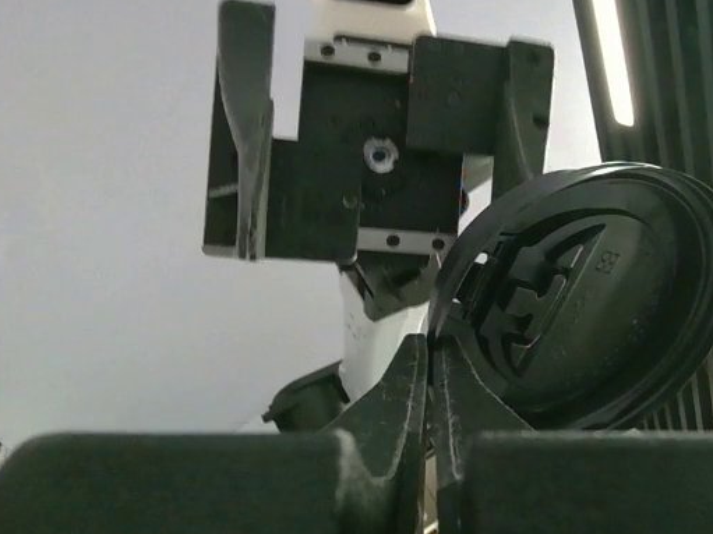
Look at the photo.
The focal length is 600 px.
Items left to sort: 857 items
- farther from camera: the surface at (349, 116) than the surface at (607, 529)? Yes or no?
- Yes.
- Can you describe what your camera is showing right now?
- Dark gripper fingers pinch the rim of a round black plastic lid, with another robot arm and its gripper behind it against a pale grey background.
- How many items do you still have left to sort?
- I have 857 items left to sort.
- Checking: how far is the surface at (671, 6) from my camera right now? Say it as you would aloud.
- Two hundred twenty-eight centimetres.
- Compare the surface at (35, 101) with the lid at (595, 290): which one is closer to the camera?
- The lid at (595, 290).
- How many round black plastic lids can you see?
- One
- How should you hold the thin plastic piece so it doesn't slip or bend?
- Grip its rim firmly but gently
